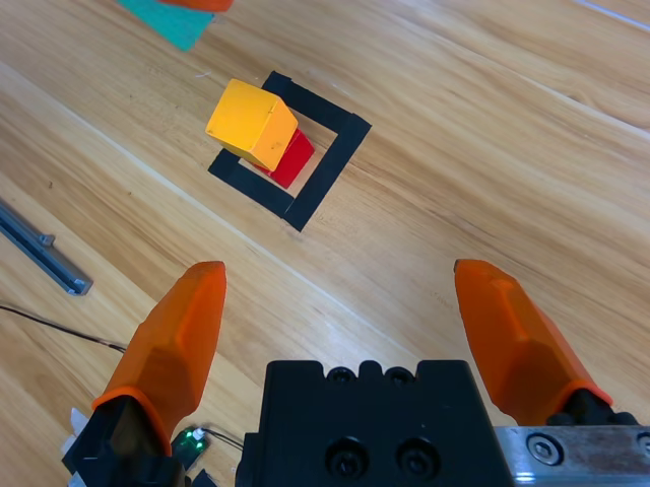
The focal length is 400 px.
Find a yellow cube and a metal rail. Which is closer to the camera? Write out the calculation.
Yellow cube: pixel (252, 123), depth: about 25.0 cm
Metal rail: pixel (40, 249), depth: about 35.8 cm
Depths: 25.0 < 35.8
Answer: yellow cube
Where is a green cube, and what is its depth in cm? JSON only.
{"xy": [168, 21], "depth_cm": 37.0}
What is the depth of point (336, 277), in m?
0.309
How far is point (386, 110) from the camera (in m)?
0.314
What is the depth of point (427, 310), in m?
0.291
